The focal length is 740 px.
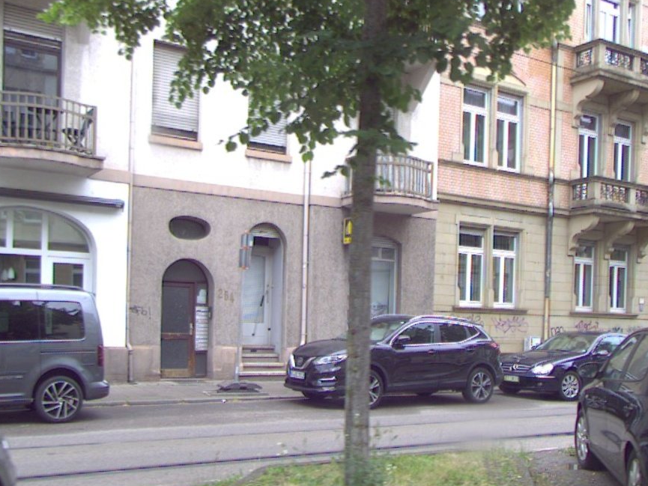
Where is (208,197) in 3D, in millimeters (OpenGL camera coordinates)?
(-2509, 941, -15990)

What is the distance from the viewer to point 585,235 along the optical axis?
22944 mm

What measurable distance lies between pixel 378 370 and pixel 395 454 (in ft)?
19.4

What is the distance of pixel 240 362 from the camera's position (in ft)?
53.2

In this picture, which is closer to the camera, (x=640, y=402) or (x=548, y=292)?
(x=640, y=402)

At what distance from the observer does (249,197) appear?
1657 centimetres

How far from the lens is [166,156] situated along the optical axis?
51.2 feet

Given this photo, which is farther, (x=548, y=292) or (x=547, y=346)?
(x=548, y=292)

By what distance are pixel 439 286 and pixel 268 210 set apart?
17.7ft

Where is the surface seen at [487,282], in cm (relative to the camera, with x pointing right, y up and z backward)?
(447, -108, -2052)

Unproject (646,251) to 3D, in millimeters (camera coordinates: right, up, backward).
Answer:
(10240, -289, -24210)

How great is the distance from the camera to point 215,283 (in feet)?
52.4

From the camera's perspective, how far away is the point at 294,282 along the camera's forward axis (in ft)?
56.0

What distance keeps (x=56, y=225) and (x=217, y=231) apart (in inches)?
132

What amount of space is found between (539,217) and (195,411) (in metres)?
14.1

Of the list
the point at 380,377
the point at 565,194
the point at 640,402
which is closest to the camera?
the point at 640,402

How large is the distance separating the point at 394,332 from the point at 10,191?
7484 millimetres

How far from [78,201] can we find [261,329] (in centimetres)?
529

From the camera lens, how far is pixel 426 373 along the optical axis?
522 inches

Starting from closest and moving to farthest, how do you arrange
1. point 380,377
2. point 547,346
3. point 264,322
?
point 380,377 → point 547,346 → point 264,322

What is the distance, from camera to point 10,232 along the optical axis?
46.7ft

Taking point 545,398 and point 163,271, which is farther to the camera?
point 163,271

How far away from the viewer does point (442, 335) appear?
44.9 feet
